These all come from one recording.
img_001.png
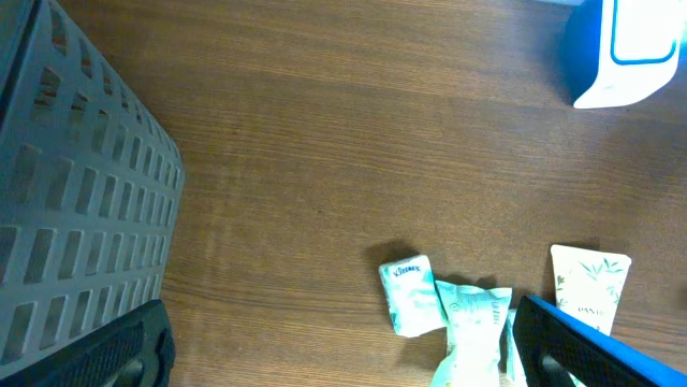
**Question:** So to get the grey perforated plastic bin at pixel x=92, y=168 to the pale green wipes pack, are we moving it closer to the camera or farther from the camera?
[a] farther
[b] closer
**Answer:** a

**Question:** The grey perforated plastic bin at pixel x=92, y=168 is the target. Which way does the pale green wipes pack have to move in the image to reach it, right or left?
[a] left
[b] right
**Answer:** a

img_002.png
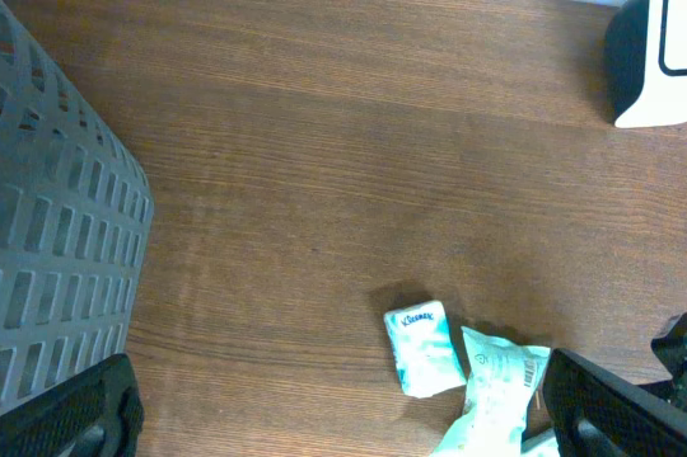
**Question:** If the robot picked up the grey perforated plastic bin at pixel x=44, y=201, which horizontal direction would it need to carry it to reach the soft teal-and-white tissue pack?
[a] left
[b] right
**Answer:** b

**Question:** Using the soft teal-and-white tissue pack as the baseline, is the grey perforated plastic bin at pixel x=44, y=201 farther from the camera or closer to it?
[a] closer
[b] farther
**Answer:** a

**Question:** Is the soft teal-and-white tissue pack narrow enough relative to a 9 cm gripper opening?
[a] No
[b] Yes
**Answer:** b

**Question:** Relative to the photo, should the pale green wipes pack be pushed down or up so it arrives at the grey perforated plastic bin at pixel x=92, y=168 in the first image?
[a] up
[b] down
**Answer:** a

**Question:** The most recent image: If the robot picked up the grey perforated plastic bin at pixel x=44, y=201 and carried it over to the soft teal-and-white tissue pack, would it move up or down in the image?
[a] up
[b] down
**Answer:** b

